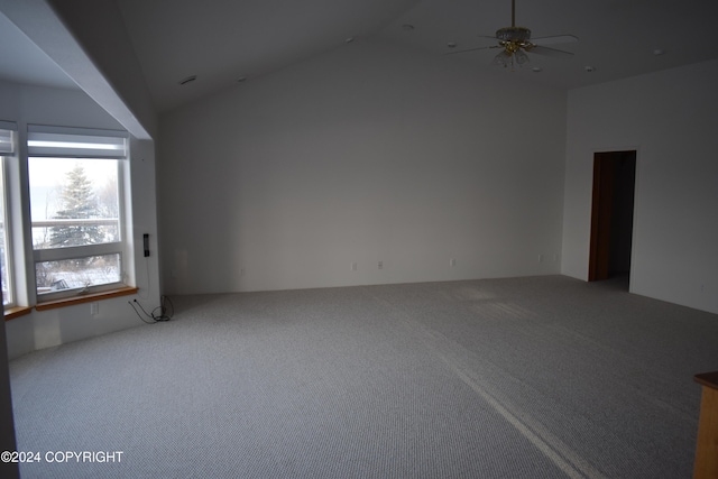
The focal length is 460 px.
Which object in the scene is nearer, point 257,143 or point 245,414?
point 245,414

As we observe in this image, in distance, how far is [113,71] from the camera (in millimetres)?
2621

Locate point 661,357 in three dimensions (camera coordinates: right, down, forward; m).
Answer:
(2.76, 1.07, 4.15)

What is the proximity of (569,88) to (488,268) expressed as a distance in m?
3.29

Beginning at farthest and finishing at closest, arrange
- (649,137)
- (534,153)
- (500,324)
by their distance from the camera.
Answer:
(534,153) → (649,137) → (500,324)

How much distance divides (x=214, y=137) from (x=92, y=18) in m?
4.35

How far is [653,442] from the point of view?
109 inches

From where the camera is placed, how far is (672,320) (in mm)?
5289

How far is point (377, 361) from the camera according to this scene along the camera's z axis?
159 inches

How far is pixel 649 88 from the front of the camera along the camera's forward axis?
20.3ft

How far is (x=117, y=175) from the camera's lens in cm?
499

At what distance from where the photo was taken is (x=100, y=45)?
2238 mm

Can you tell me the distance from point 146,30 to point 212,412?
2.67m

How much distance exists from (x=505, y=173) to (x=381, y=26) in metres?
3.06

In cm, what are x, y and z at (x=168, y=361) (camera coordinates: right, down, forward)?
(-169, 109, 404)

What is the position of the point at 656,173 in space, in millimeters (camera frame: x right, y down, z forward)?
(4040, -898, 6176)

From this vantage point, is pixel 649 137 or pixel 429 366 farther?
pixel 649 137

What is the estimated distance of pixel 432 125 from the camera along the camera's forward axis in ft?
23.6

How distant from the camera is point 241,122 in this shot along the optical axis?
6.42m

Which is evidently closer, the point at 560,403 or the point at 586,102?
the point at 560,403

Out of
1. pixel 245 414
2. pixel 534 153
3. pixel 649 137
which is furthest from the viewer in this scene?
pixel 534 153

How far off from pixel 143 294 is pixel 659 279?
261 inches

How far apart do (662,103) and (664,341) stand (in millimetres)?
3313
